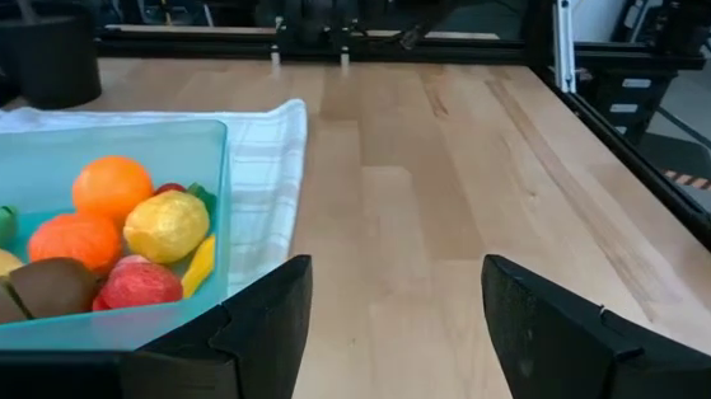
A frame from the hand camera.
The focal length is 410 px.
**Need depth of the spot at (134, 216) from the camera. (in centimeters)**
27.6 centimeters

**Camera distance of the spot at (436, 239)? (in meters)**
0.330 meters

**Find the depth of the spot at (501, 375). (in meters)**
0.238 meters

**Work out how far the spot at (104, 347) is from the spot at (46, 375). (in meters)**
0.197 meters

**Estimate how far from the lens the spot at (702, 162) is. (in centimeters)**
205.6 centimeters

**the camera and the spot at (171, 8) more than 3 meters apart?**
no

